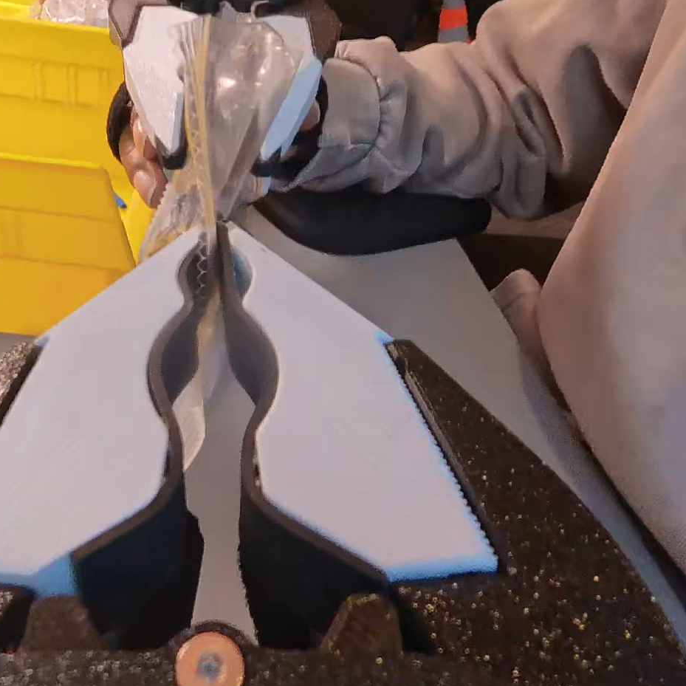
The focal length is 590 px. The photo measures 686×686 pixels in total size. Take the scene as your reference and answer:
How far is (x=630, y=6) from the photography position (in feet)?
1.239

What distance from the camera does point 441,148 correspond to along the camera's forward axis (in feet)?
1.458

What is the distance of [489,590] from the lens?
0.228 feet

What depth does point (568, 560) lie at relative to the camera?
74 millimetres

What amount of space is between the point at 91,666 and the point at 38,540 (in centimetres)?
1.8

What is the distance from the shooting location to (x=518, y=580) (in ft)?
0.232

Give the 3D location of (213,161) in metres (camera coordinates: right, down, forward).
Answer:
(-0.032, -0.043, 0.134)

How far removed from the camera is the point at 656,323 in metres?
0.280

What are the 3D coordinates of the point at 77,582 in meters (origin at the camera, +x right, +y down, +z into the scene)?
(-0.029, 0.026, 0.062)

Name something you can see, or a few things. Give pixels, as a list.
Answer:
- clear plastic bag (232, 83)

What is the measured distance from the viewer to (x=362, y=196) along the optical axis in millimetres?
440

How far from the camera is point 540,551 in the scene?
0.244ft
